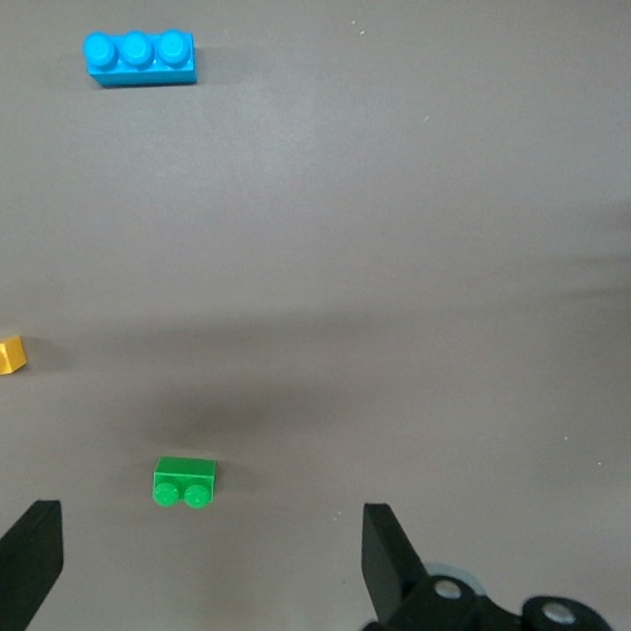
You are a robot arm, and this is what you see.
Now determine: the green two-stud brick at (184, 480) or the blue three-stud brick at (140, 59), which is farther from the camera?
The green two-stud brick.

Planning a pinch grasp on the green two-stud brick at (184, 480): how wide is it?
2.5 inches.

